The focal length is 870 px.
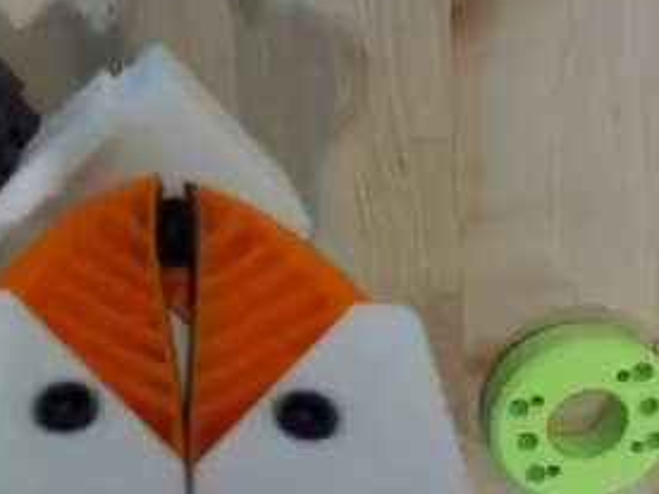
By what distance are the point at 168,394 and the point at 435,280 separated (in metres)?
0.283

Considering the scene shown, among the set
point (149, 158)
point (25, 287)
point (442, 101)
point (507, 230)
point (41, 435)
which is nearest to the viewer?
point (41, 435)

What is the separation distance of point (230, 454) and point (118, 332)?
3.7cm

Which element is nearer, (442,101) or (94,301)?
(94,301)

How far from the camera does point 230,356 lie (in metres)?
0.158

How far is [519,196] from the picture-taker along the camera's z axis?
41.0 centimetres

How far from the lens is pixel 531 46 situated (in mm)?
383

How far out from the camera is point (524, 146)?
40.1 centimetres

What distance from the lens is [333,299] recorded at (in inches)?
6.66

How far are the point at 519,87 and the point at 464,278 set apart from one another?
9.1 centimetres

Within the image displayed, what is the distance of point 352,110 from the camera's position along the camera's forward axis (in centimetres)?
38.0

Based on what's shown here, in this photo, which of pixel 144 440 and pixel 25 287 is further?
pixel 25 287

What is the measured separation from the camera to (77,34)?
0.345m

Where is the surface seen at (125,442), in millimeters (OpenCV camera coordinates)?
(-31, 29, 130)

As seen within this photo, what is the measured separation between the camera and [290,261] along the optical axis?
174mm

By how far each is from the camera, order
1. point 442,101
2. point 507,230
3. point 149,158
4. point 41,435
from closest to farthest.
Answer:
point 41,435 → point 149,158 → point 442,101 → point 507,230

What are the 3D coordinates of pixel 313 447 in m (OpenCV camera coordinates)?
(-0.003, 0.030, 0.135)

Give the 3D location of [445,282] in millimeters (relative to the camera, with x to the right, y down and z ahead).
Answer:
(52, 16, 421)

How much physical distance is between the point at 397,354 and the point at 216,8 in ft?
0.768

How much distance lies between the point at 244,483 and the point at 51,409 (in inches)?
1.28

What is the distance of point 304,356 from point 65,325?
4.3cm

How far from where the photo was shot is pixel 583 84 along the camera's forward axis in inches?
15.54
